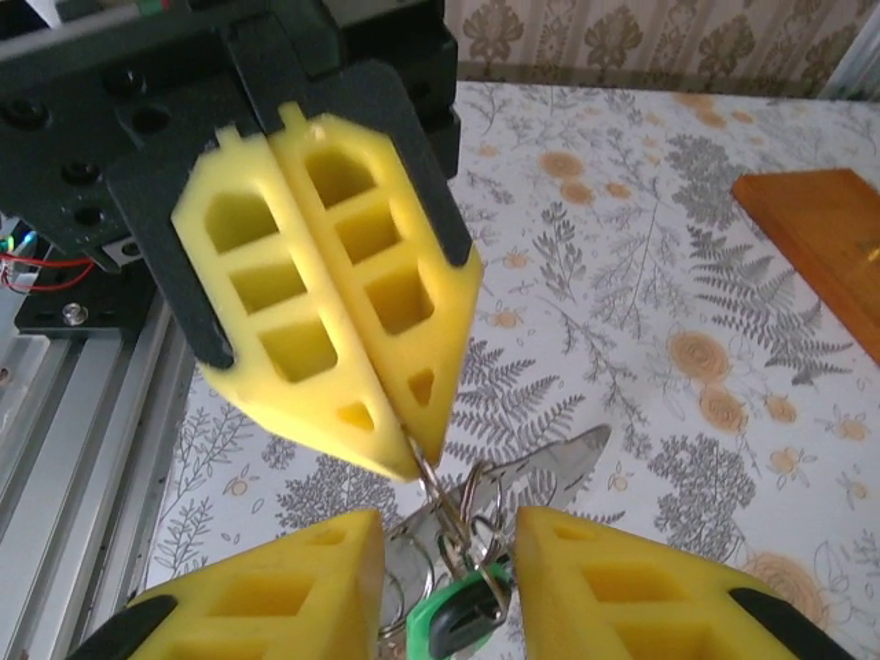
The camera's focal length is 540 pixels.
gap fingertips the green-headed key located at [461, 622] (cm) = 2.3
